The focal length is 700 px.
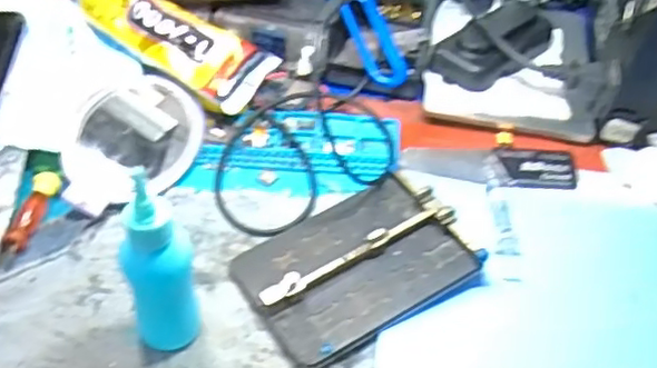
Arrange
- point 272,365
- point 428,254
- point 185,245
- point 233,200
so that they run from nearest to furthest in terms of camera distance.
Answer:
1. point 185,245
2. point 272,365
3. point 428,254
4. point 233,200

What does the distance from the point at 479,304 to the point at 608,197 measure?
0.438 ft

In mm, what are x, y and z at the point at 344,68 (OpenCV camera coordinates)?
(11, -84, 542)

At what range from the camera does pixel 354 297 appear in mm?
393

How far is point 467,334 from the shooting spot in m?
0.390

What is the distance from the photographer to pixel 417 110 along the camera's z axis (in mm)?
523

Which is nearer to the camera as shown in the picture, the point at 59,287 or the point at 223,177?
the point at 59,287

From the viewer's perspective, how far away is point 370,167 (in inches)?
18.54

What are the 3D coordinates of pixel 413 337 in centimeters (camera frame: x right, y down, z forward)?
(4.7, 8.7, 38.3)

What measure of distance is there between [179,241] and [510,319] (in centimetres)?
19.6

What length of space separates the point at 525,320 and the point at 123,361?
22.9 cm

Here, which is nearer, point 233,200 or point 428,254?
point 428,254

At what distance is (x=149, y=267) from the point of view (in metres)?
0.325

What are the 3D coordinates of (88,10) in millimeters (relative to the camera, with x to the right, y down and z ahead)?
(-174, -122, 515)

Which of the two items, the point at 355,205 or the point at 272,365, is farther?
the point at 355,205

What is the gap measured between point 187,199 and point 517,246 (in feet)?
0.685

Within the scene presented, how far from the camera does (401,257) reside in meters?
0.410

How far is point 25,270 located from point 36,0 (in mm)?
224

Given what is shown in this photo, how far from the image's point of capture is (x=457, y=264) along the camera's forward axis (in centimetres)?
40.6

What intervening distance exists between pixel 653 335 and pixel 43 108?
0.401 meters

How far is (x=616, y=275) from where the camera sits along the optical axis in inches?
16.54

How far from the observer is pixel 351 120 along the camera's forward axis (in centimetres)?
50.3

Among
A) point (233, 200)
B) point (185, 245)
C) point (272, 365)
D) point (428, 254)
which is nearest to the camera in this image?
point (185, 245)
